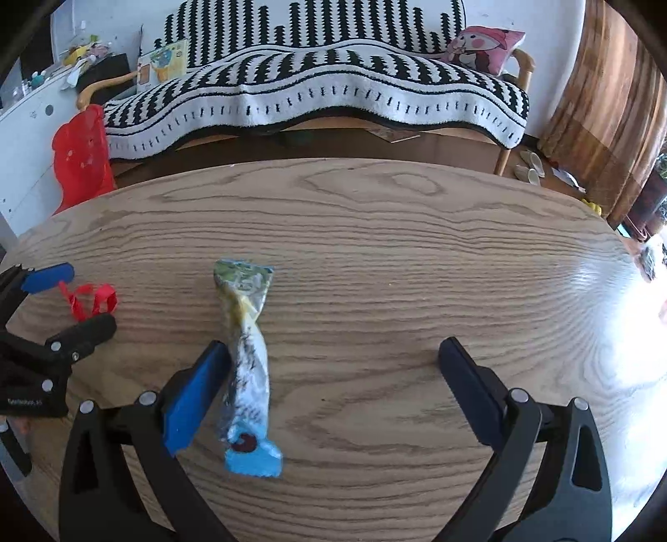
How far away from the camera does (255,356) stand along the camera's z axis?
0.293 feet

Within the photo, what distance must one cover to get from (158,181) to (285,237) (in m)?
0.174

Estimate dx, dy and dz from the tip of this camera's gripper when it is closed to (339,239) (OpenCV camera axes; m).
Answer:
(0.002, -0.057, 0.028)

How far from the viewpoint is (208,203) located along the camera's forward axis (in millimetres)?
181

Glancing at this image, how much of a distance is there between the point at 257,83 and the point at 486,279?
69.1 centimetres

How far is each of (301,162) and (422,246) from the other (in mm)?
128

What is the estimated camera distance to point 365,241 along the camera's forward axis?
15.6 centimetres

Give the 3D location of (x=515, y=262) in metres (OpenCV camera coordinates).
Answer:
(0.127, -0.008, 0.148)

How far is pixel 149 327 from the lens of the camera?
12.0cm

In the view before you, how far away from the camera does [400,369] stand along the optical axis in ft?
0.365

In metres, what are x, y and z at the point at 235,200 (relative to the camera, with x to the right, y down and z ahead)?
(-0.077, -0.057, 0.182)

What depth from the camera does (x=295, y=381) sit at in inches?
4.26

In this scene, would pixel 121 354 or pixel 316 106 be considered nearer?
pixel 121 354

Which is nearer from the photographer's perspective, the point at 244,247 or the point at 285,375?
the point at 285,375

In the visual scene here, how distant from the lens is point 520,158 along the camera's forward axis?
3.877 ft

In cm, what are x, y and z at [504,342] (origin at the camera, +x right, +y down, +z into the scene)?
(9.4, 3.8, 11.6)

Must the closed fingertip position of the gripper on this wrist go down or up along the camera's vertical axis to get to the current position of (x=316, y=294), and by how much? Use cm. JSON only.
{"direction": "up", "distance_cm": 2.5}

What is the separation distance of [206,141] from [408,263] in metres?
0.758

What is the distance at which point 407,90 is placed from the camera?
536 mm

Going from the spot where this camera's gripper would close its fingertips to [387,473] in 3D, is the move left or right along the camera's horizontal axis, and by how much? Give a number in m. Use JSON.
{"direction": "right", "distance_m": 0.021}

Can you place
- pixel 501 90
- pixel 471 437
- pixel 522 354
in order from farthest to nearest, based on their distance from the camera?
pixel 501 90 > pixel 522 354 > pixel 471 437

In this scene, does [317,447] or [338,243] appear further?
[338,243]

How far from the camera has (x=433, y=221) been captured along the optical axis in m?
0.168

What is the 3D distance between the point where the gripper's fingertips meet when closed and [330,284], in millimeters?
32

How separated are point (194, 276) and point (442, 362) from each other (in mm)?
147

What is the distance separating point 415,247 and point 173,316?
0.499 ft

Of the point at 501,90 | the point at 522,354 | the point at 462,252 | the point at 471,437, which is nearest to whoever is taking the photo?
the point at 471,437
